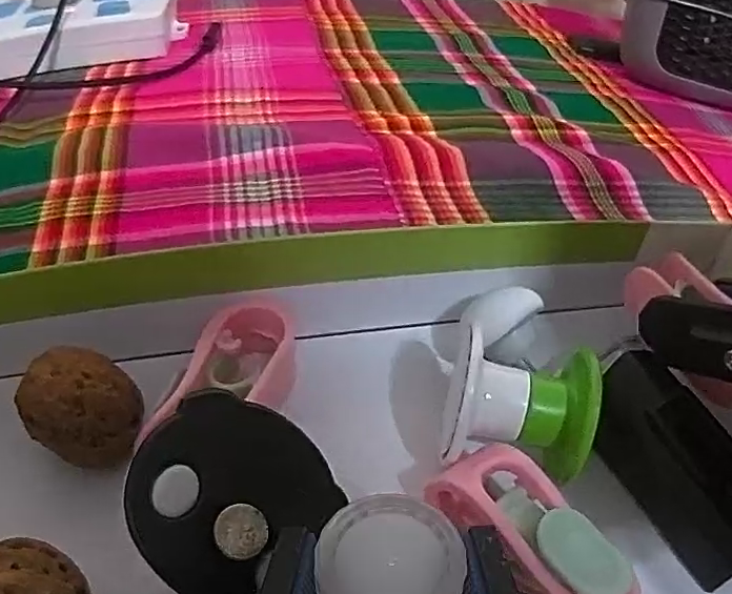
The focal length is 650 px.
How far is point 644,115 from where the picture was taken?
32.6 cm

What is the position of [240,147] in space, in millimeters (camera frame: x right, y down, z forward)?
(-49, -59, 247)

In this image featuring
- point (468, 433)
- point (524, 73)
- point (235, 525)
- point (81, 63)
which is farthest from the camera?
point (524, 73)

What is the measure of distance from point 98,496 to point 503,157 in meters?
0.198

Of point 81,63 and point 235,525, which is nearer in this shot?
point 235,525

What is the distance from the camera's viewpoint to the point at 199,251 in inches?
5.82

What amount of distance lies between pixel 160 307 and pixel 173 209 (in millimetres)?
70

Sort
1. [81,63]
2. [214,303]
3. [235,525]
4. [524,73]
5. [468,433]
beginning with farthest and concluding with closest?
[524,73]
[81,63]
[214,303]
[468,433]
[235,525]

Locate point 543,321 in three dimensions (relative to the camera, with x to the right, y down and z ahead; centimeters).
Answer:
(5.3, 0.7, 18.9)

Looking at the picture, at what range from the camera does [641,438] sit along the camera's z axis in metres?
0.145

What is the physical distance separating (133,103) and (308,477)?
21.6cm

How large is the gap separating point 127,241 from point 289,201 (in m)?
0.058

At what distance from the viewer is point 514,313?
6.23 inches

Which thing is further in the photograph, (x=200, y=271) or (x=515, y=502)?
(x=200, y=271)

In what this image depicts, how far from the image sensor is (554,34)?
0.408m

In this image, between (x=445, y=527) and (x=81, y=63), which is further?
(x=81, y=63)

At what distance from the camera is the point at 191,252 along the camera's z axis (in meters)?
0.148

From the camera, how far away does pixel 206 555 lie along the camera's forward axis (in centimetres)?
10.9

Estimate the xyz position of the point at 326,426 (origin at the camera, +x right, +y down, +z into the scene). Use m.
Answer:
(-0.010, 0.031, 0.155)

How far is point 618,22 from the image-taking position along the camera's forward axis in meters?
0.458

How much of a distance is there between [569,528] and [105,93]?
0.895 feet

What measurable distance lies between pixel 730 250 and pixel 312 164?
0.497ft

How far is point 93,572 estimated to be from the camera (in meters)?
0.122
